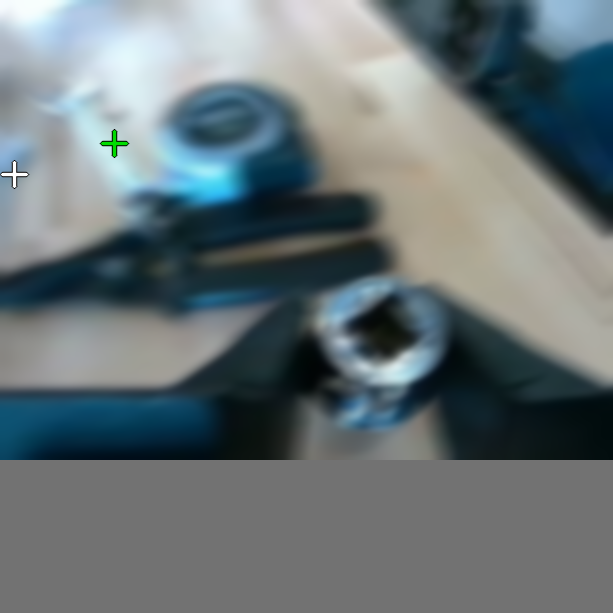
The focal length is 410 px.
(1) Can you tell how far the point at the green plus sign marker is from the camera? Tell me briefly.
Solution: Close to 23.8cm.
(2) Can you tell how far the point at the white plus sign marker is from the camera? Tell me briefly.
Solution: 22.6cm from the camera.
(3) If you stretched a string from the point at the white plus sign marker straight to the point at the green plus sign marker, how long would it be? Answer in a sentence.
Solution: I'd say 5.1cm.
